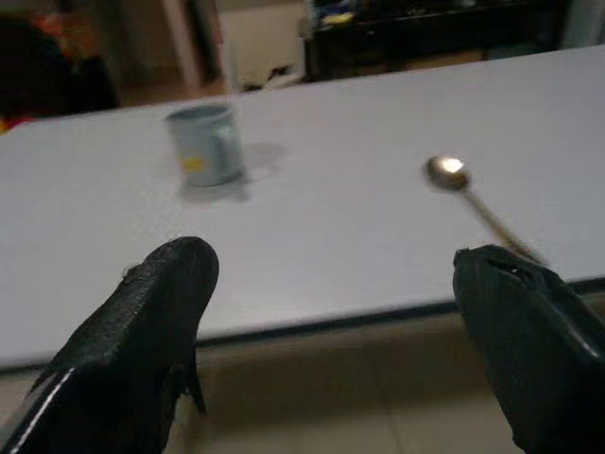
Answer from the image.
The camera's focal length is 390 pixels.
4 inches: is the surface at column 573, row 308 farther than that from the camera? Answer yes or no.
No.
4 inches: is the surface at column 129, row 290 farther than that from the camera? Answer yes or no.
No.
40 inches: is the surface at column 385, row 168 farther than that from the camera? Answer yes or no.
No.
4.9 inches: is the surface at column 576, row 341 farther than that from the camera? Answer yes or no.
No.
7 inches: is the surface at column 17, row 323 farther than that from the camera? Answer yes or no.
Yes.
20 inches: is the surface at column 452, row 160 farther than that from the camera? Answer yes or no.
No.
